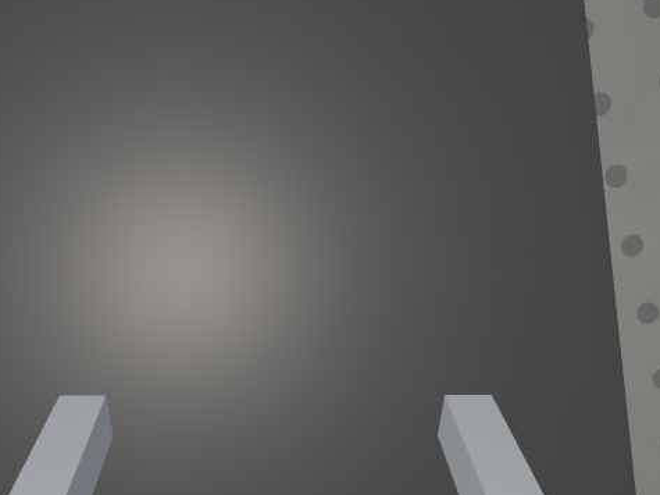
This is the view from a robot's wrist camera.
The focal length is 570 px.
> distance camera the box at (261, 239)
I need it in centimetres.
It's 15.2 cm away.
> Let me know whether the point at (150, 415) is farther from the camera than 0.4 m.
nope
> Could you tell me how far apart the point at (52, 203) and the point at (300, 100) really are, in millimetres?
The distance is about 71 mm.
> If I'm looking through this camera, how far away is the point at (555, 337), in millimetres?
Maybe 164 mm.
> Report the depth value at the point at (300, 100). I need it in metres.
0.150 m, roughly.
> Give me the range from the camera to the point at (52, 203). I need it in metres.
I'd say 0.144 m.
